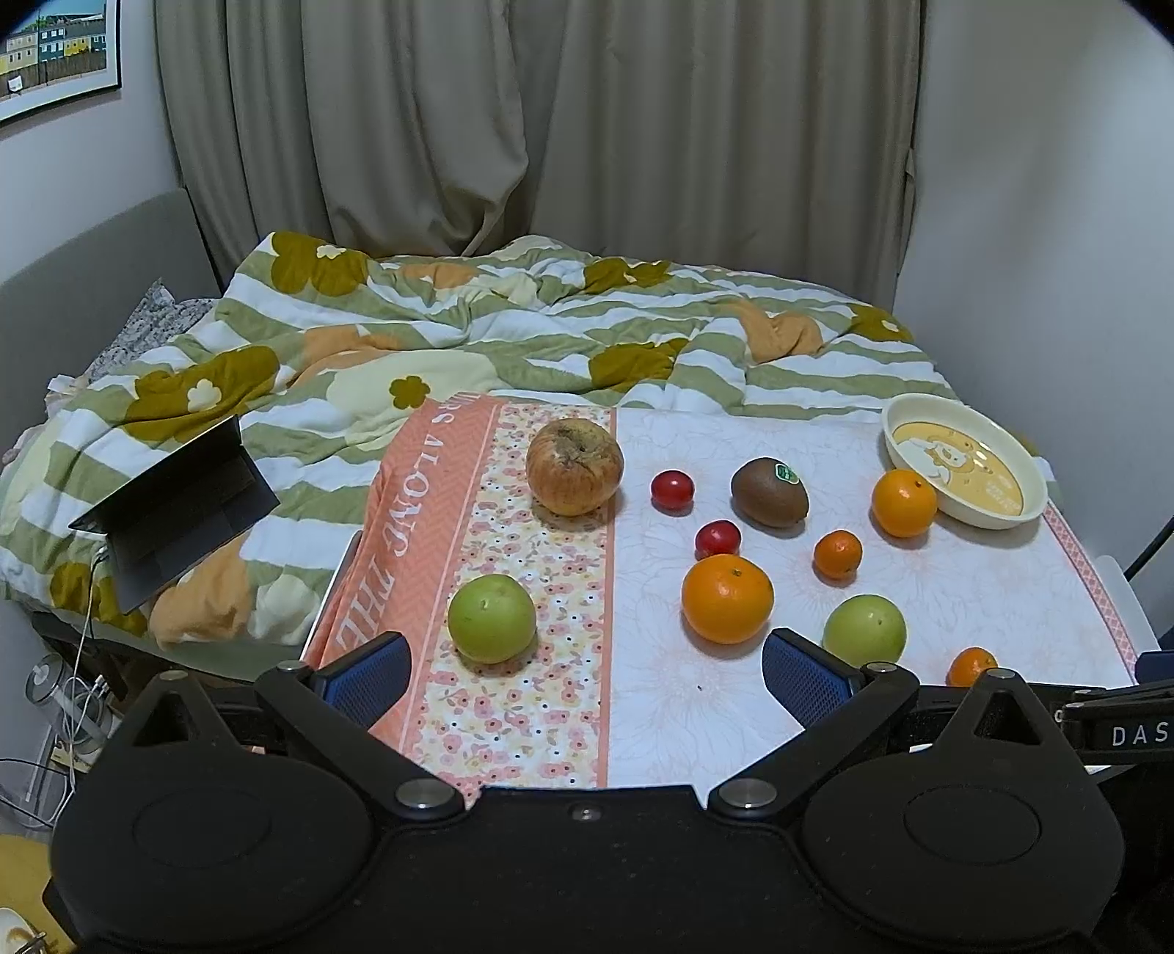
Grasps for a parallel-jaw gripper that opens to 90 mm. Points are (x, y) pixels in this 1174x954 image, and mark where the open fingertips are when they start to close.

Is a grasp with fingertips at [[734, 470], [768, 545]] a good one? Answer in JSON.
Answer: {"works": true}

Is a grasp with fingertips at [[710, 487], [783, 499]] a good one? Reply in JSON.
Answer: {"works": false, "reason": "finger_hits_object"}

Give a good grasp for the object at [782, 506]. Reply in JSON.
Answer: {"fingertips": [[744, 535], [812, 495]]}

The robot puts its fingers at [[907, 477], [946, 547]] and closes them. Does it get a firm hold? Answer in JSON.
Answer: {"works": false, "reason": "slips"}

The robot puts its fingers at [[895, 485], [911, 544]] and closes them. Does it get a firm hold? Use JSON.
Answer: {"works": true}

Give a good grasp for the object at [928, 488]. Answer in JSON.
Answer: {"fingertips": [[861, 489], [939, 534]]}

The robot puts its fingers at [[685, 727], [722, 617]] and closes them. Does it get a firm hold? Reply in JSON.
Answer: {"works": false, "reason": "finger_hits_object"}

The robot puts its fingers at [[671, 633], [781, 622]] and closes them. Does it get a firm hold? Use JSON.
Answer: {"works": true}

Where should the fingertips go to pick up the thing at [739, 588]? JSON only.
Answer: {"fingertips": [[665, 592], [779, 631]]}

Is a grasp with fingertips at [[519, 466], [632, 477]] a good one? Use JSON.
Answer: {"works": true}

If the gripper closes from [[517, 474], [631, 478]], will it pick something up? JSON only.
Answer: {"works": true}

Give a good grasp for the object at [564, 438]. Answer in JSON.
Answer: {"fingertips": [[514, 472], [635, 473]]}

